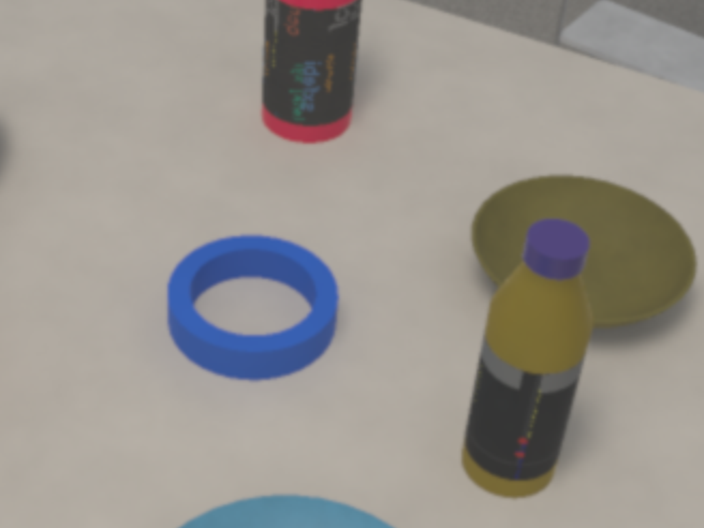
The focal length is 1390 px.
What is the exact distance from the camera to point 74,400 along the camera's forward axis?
0.786 meters

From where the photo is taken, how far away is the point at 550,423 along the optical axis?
72.1 centimetres

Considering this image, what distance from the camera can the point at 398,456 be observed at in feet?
2.538

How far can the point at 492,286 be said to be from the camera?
2.904ft

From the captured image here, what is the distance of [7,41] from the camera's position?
1055mm

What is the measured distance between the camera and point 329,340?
2.722 feet
